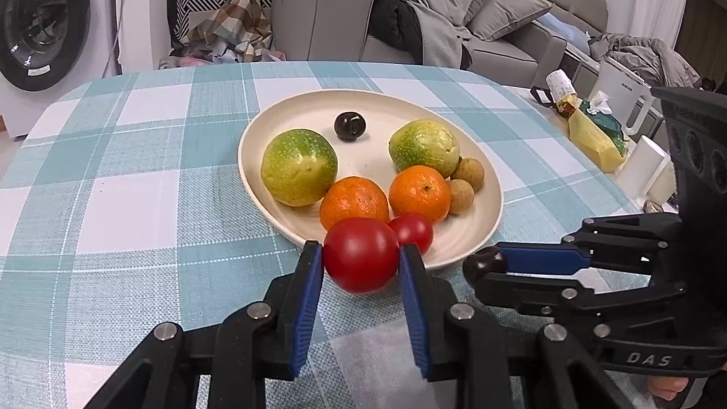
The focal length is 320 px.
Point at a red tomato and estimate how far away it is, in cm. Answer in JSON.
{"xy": [362, 249], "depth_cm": 11.5}
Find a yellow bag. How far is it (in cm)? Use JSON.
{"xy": [591, 141], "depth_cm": 53.0}
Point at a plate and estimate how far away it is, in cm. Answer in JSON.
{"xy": [458, 235], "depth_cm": 20.7}
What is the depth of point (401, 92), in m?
0.38
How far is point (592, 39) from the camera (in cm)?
168.6
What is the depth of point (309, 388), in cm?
12.0
